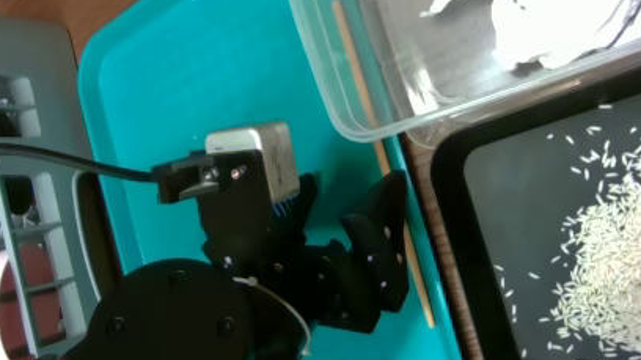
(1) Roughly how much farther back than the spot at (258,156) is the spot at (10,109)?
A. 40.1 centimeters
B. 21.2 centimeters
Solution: B. 21.2 centimeters
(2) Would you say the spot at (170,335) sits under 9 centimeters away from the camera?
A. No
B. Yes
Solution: A. No
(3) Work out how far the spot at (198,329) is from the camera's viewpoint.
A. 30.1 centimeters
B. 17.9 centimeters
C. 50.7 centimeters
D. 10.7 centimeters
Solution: B. 17.9 centimeters
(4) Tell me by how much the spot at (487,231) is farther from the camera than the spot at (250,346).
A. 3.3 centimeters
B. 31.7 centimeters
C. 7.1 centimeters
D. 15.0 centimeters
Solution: D. 15.0 centimeters
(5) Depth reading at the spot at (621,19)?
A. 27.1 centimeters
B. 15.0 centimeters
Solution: A. 27.1 centimeters
